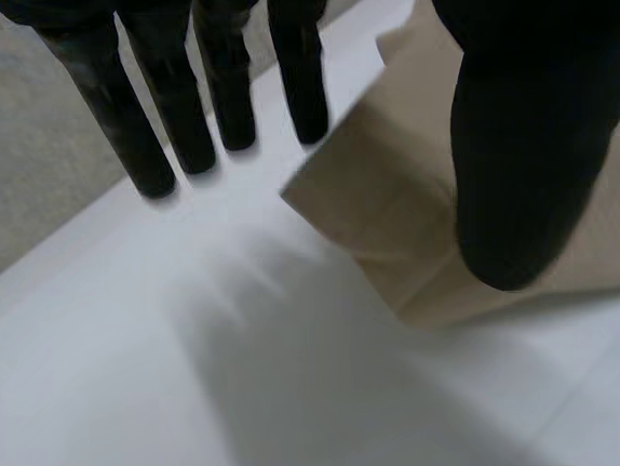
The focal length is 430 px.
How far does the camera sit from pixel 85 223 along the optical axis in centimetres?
46.7

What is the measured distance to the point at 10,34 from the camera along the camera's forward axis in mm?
451

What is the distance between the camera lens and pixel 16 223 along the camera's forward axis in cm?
50.1

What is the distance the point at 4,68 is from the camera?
1.497 ft

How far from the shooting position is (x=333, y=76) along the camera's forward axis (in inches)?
16.27

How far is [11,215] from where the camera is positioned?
0.496 m

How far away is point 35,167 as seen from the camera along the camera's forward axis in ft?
1.625

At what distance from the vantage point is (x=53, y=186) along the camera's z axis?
51.0 centimetres

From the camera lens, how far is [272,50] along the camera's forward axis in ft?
1.981
